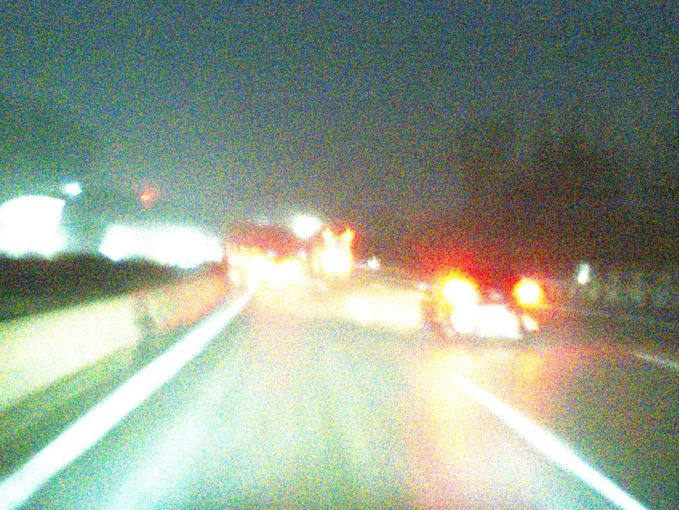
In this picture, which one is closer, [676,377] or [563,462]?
[563,462]

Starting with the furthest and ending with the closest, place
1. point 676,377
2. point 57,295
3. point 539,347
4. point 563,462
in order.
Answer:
point 539,347
point 57,295
point 676,377
point 563,462

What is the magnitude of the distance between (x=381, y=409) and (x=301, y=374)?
2.46 m

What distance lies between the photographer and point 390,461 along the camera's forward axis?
18.4 ft

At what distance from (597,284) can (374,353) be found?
73.1 ft

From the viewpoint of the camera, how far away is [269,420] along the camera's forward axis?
6.92 metres

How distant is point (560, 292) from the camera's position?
12.5m

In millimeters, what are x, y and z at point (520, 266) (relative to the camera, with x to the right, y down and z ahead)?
(3098, 184, 12655)

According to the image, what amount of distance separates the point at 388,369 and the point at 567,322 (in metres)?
3.94

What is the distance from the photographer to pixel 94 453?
560 cm

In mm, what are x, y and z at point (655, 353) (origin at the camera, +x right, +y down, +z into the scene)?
(5227, 1562, 12331)

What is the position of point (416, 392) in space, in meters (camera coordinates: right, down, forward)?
(0.89, 1.52, 8.53)

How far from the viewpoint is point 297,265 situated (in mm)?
35608

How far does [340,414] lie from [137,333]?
23.6ft

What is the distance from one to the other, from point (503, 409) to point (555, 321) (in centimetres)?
505

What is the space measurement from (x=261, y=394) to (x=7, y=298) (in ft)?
11.5

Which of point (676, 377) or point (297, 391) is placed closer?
point (297, 391)

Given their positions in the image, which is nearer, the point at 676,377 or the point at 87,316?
the point at 676,377

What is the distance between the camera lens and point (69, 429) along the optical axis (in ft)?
20.8

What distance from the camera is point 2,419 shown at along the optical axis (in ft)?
23.1

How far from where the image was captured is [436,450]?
19.5 feet

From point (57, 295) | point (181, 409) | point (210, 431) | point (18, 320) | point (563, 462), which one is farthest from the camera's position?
point (57, 295)

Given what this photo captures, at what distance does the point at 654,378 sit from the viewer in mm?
9692
